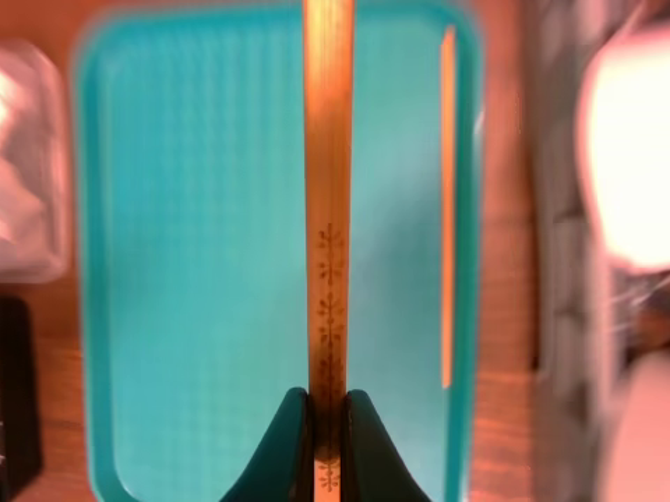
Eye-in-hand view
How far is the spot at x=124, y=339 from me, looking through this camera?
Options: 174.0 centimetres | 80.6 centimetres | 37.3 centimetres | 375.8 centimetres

37.3 centimetres

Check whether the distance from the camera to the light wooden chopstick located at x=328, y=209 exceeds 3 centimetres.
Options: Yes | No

Yes

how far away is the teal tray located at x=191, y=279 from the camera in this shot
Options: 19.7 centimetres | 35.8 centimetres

35.8 centimetres

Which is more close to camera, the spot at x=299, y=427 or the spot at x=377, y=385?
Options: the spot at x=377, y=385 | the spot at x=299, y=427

the spot at x=299, y=427

